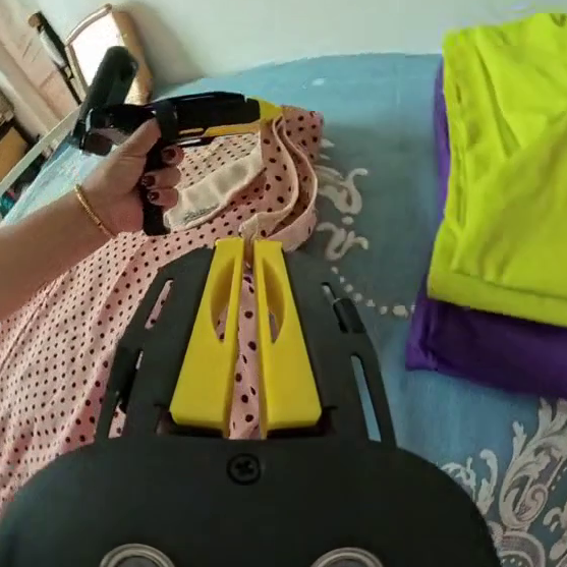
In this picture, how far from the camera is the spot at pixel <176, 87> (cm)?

81.9 cm, roughly.

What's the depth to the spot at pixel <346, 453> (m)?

Close to 0.053 m.

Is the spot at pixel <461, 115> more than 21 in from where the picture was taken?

no

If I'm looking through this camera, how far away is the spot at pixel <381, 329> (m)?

Close to 0.263 m.

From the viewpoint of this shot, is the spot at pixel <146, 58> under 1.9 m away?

yes

